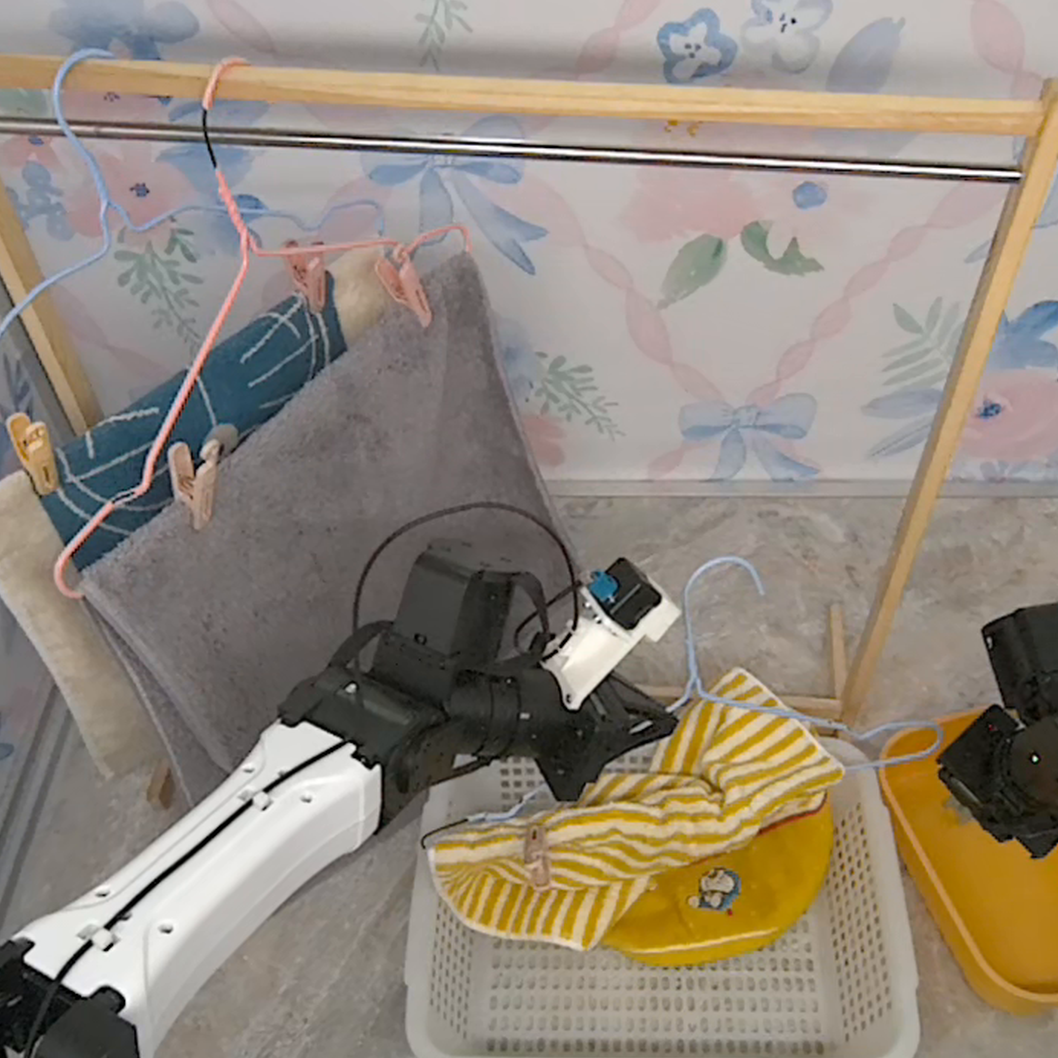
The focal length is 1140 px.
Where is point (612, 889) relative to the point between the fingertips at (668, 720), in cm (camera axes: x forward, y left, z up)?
7.1, 3.8, -13.4
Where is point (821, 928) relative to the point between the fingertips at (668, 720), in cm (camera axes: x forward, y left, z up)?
12.3, -13.1, -17.9
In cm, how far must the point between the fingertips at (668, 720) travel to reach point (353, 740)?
27.2
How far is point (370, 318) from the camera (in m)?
0.849
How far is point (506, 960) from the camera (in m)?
0.891
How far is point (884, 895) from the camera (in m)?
0.839
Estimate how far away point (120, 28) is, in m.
0.895
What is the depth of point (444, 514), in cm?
65.5
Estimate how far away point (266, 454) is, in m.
0.733
